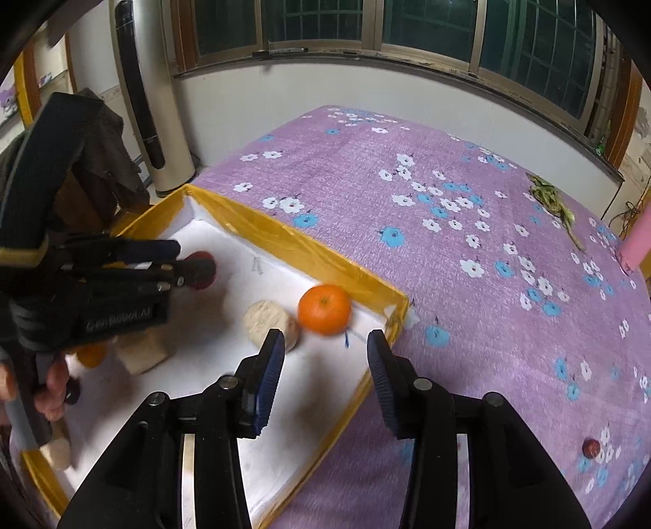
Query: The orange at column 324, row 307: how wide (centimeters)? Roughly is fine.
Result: About 3 cm.
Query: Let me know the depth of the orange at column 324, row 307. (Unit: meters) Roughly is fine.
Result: About 0.16 m from the camera.
